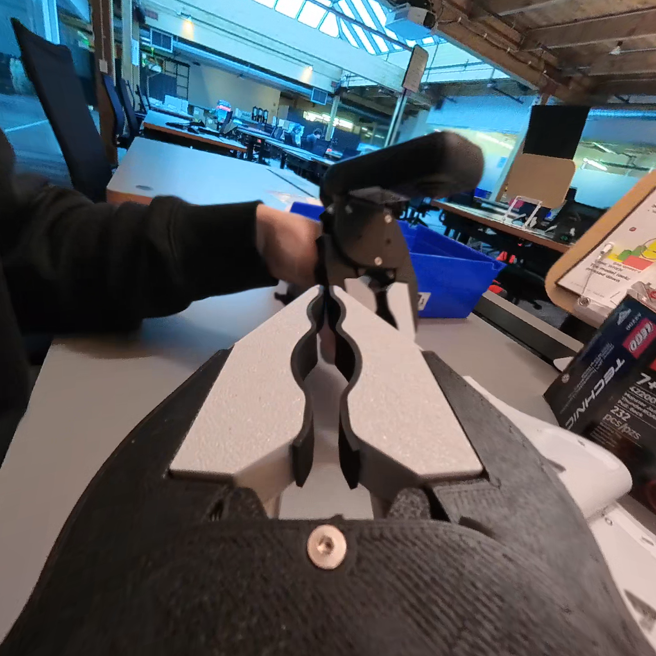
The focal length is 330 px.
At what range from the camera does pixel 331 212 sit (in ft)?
0.748

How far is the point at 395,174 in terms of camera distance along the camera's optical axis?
0.194 meters

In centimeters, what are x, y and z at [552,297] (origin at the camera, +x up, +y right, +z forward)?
(4.5, 30.6, 44.9)

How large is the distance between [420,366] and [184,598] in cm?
6.7

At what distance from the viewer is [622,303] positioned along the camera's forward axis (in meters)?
0.324

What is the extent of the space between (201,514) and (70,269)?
275 millimetres

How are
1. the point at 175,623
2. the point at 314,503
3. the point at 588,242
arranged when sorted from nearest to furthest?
the point at 175,623 → the point at 314,503 → the point at 588,242

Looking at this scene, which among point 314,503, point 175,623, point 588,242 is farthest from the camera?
point 588,242

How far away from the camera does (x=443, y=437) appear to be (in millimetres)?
71

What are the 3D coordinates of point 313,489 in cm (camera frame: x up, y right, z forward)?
(-10.2, -0.9, 21.4)

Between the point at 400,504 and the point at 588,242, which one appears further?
the point at 588,242

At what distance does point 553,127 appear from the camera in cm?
160.5

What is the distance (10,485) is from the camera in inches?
6.76

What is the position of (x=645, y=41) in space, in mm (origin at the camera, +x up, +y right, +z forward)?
(4150, 4579, 4605)

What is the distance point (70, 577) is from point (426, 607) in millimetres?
52

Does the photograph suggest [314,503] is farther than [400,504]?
Yes

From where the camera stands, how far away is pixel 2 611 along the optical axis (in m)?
0.134

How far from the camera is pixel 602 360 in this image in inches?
12.52

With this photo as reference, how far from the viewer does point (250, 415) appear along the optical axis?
0.076m

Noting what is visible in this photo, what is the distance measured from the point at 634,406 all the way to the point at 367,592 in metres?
0.338

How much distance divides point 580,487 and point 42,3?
269.95 inches

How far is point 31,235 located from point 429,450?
31.8 cm
